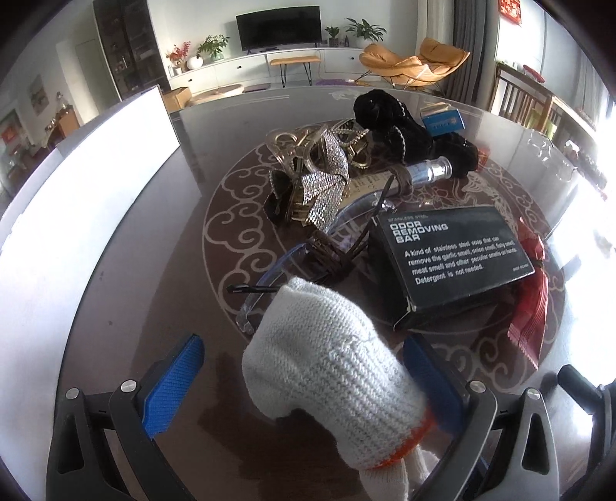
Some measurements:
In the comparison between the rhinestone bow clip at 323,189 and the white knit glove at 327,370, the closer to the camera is the white knit glove.
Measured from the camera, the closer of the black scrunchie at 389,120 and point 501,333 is point 501,333.
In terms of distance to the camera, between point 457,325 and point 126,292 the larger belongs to point 126,292.
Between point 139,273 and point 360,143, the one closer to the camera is point 139,273.
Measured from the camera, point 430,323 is 12.2 centimeters away.
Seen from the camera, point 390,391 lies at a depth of 6.6 centimeters.
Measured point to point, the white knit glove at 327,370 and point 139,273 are 16.1 centimeters apart.
